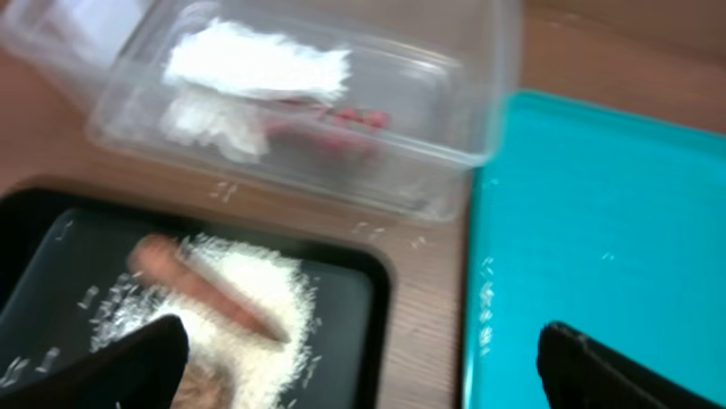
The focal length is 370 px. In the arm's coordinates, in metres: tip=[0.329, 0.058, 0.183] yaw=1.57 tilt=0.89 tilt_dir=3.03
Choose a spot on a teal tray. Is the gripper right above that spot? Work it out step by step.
Teal tray: at (598, 226)
Where the gripper would land: (329, 358)
Error right in the image ≈ 0.239 m
Error up in the image ≈ 0.113 m
Image right, in the arm's axes = (cos(yaw), sin(yaw)) = (cos(1.57), sin(1.57)) = (0.001, 1.000)
Image up, in the arm's axes = (-sin(yaw), cos(yaw)) = (-1.000, 0.001)
Move = error right × image right + error up × image up = 0.239 × (0.001, 1.000) + 0.113 × (-1.000, 0.001) = (-0.113, 0.239) m
Goal = tip + move = (0.329, 0.058) + (-0.113, 0.239) = (0.216, 0.297) m
Length of the move = √((-0.113)² + 0.239²) = 0.264 m
Lined up (within 0.02 m)? 0.264 ≥ 0.02, so no
